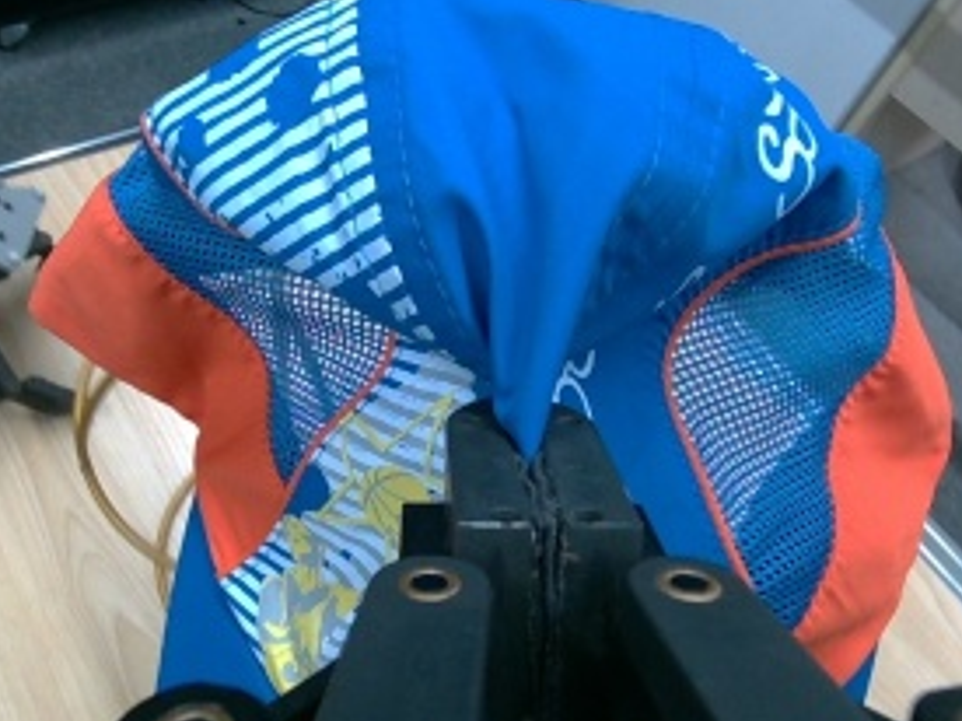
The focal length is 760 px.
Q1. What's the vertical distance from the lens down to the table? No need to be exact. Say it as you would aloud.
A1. Forty-five centimetres

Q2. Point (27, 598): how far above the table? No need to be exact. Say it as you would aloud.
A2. Zero centimetres

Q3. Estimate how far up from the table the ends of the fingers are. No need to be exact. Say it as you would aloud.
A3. Thirty-five centimetres

